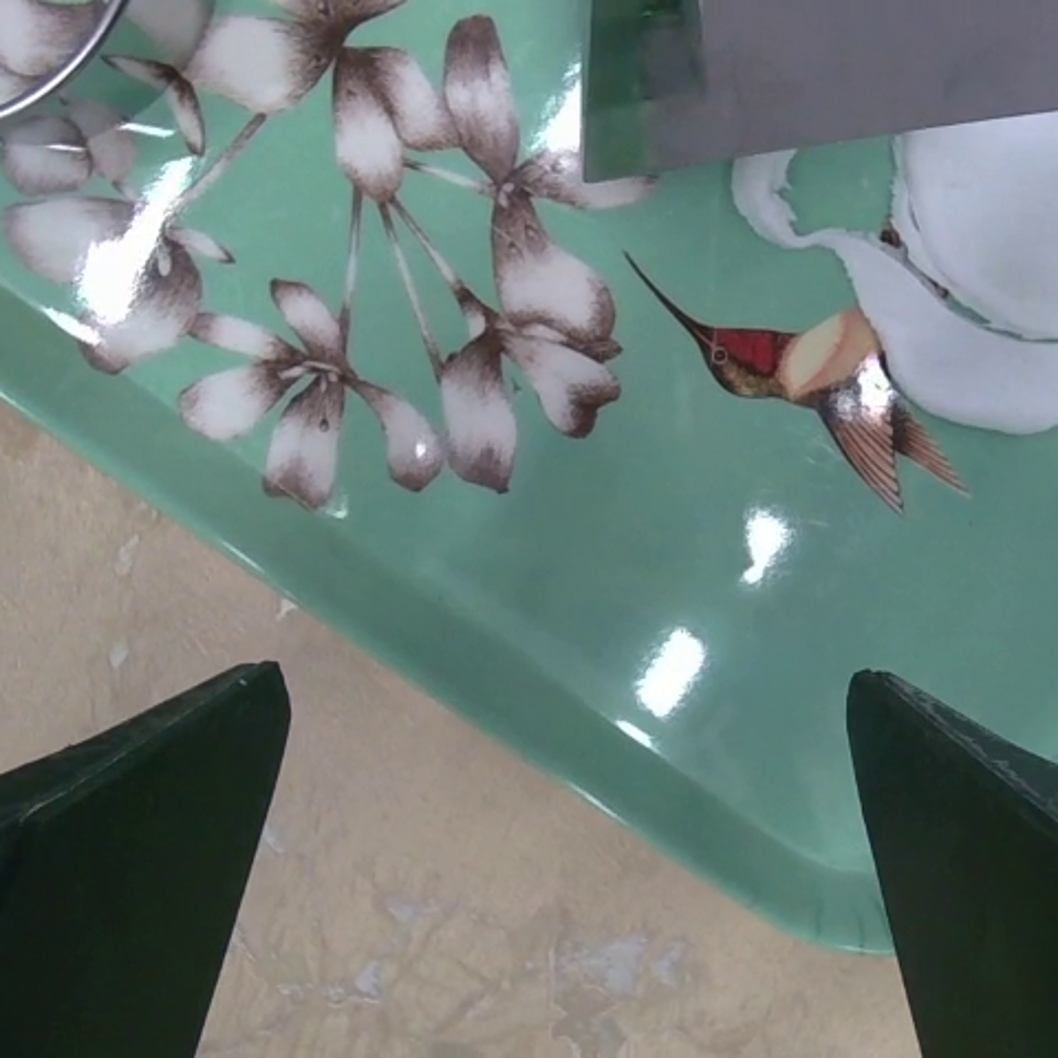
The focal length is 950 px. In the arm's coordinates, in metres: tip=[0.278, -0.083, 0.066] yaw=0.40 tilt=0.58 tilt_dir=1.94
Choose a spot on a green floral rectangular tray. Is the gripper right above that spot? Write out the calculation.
Green floral rectangular tray: pixel (642, 501)
Spot straight below the gripper: (567, 587)
Gap right in the image ≈ 0.015 m
Gap up in the image ≈ 0.018 m
Image right, in the arm's axes = (cos(yaw), sin(yaw)) = (cos(0.40), sin(0.40)) = (0.921, 0.389)
Image up, in the arm's axes = (-sin(yaw), cos(yaw)) = (-0.389, 0.921)
Move = gap right × image right + gap up × image up = 0.015 × (0.921, 0.389) + 0.018 × (-0.389, 0.921) = (0.007, 0.022) m
Target = tip + move = (0.278, -0.083) + (0.007, 0.022) = (0.285, -0.061) m
Distance to move = √(0.007² + 0.022²) = 0.023 m
Lined up (within 0.02 m)? 0.023 ≥ 0.02, so no
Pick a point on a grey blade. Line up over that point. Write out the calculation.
Grey blade: pixel (726, 78)
Spot straight below the gripper: (567, 587)
Gap right in the image ≈ 0.029 m
Gap up in the image ≈ 0.099 m
Image right, in the arm's axes = (cos(yaw), sin(yaw)) = (cos(0.40), sin(0.40)) = (0.921, 0.389)
Image up, in the arm's axes = (-sin(yaw), cos(yaw)) = (-0.389, 0.921)
Move = gap right × image right + gap up × image up = 0.029 × (0.921, 0.389) + 0.099 × (-0.389, 0.921) = (-0.012, 0.102) m
Target = tip + move = (0.278, -0.083) + (-0.012, 0.102) = (0.266, 0.019) m
Distance to move = √((-0.012)² + 0.102²) = 0.103 m
Lined up to begin with (within 0.02 m)? 0.103 ≥ 0.02, so no
